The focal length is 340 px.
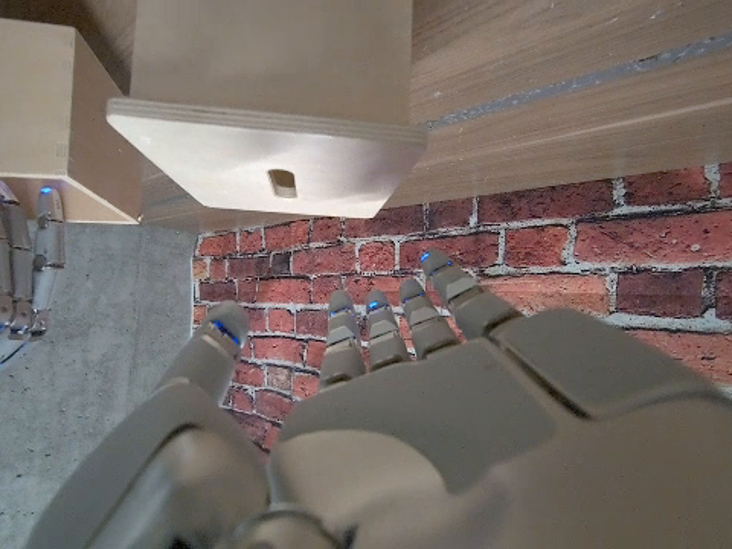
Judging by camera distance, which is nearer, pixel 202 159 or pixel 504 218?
pixel 202 159

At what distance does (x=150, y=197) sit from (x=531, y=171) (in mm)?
667

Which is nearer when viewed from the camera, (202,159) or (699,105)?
(202,159)

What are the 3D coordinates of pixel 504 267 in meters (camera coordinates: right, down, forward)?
(0.219, -0.009, 0.568)

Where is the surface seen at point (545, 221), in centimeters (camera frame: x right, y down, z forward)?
(26.9, -7.3, 54.2)

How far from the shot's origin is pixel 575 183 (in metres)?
0.524

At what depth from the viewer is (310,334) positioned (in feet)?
2.584

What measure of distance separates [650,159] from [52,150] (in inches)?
23.33

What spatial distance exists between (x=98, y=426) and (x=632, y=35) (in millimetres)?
1109

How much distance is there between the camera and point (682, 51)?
278 mm

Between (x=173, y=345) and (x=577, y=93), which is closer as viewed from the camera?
(x=577, y=93)

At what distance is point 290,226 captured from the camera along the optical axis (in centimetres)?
83.9

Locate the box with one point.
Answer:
(264, 92)

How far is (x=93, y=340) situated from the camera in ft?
2.559

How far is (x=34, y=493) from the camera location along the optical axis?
66.5 cm

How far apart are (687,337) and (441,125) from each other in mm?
392

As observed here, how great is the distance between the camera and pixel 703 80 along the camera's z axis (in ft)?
1.031

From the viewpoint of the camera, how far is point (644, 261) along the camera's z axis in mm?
481
